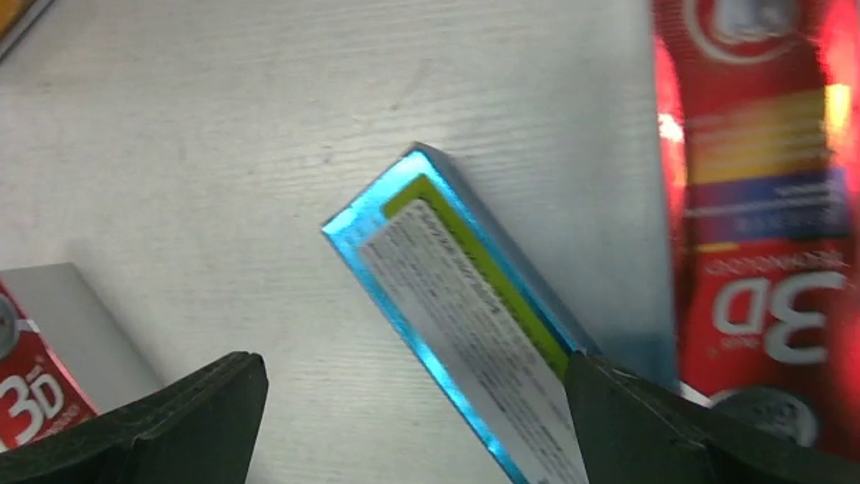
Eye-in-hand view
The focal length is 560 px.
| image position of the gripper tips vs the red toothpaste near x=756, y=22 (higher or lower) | lower |
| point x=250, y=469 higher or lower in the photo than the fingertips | lower |
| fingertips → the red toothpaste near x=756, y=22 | 14.1 cm |
